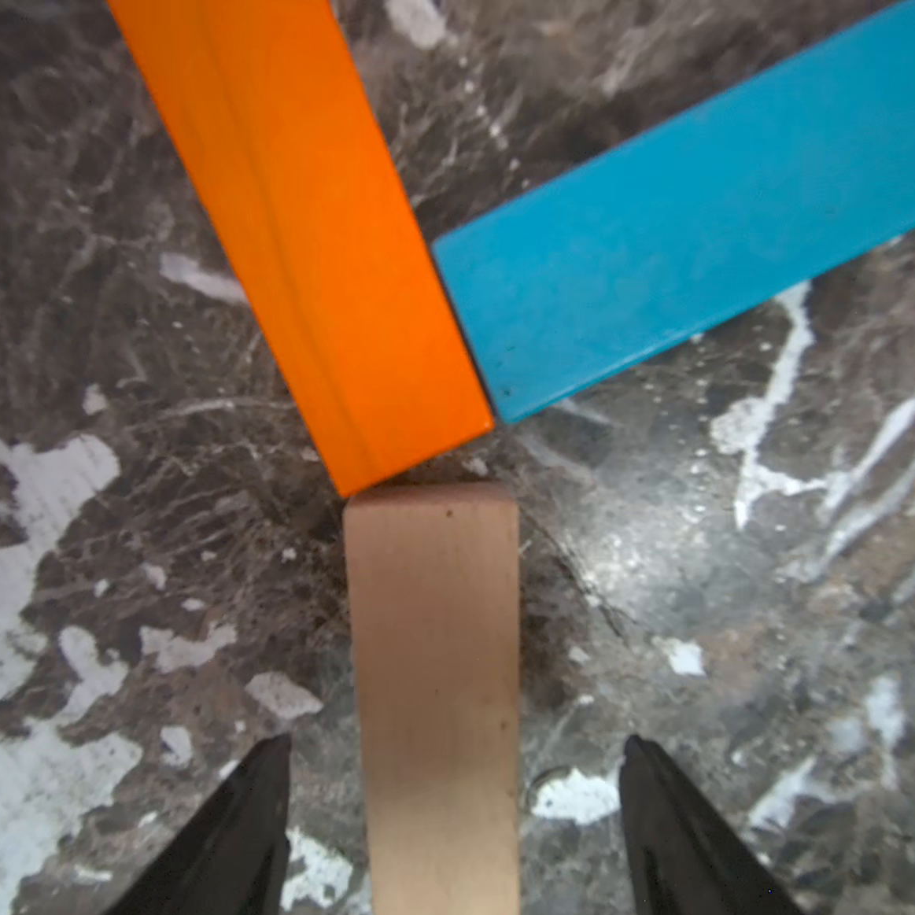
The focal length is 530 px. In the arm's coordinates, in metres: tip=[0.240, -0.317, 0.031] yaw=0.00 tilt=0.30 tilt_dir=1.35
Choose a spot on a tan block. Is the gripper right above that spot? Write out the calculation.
Tan block: at (437, 653)
Going straight down, the gripper lands at: (454, 762)
Offset right in the picture ≈ -0.003 m
Offset up in the picture ≈ 0.021 m
Picture right, in the arm's axes = (cos(yaw), sin(yaw)) = (cos(0.00), sin(0.00)) = (1.000, 0.000)
Picture up, in the arm's axes = (-sin(yaw), cos(yaw)) = (0.000, 1.000)
Move = offset right · picture right + offset up · picture up = -0.003 · (1.000, 0.000) + 0.021 · (0.000, 1.000) = (-0.003, 0.021) m
Goal = tip + move = (0.240, -0.317) + (-0.003, 0.021) = (0.237, -0.296) m
Length of the move = √((-0.003)² + 0.021²) = 0.021 m
Lined up (within 0.02 m)? 0.021 ≥ 0.02, so no
